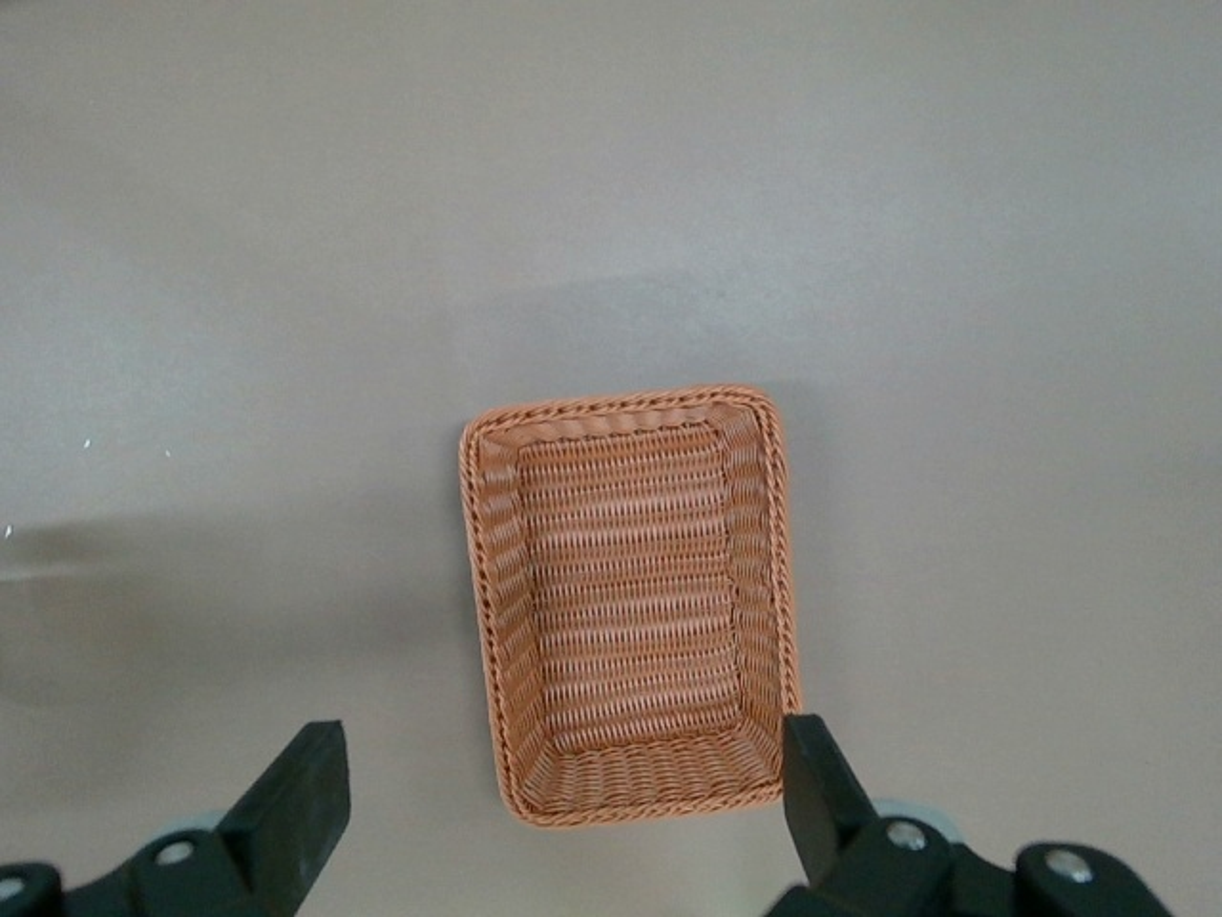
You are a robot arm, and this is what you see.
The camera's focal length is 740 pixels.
1. Before the grasp: does the basket fit within a 10 cm grip aperture? Reply YES or NO.
NO.
